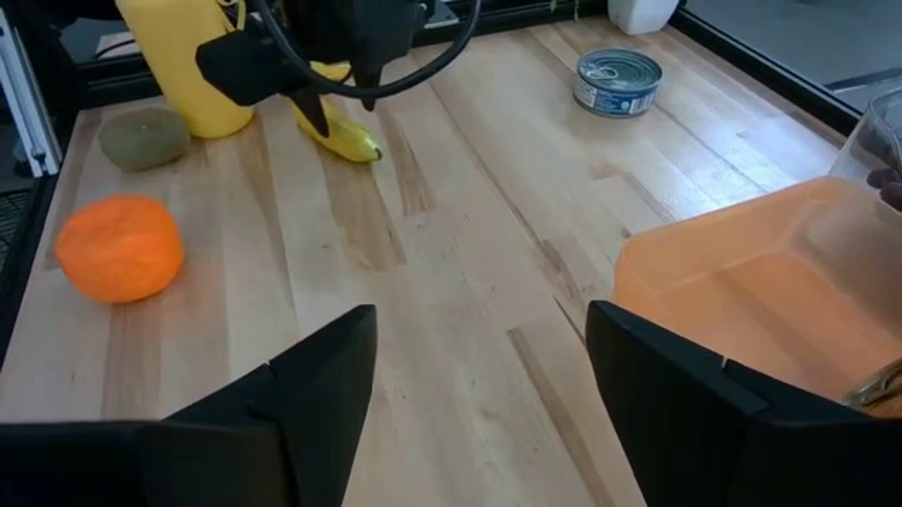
**Question:** Between the translucent orange tray and the yellow banana at (348, 141), which is nearer the lens? Return JSON.
**Answer:** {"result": "translucent orange tray"}

